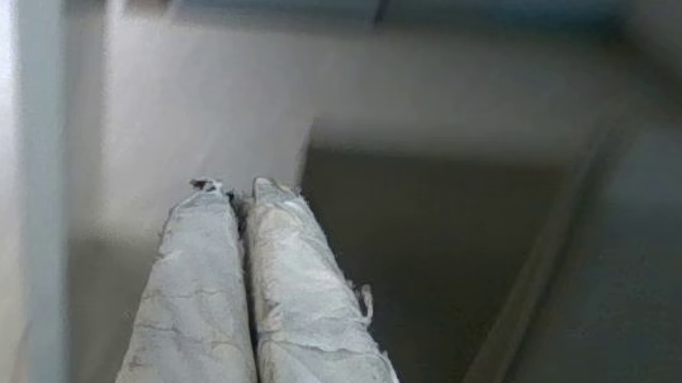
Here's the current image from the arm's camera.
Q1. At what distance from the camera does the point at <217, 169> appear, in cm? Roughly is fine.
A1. roughly 175 cm

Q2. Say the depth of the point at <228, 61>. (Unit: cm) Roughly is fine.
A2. roughly 225 cm

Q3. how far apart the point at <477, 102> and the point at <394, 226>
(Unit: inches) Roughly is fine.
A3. roughly 67 in

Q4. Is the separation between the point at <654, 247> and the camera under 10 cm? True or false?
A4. false

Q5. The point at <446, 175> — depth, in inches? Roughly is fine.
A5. roughly 29 in

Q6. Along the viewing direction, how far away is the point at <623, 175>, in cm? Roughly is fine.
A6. roughly 31 cm

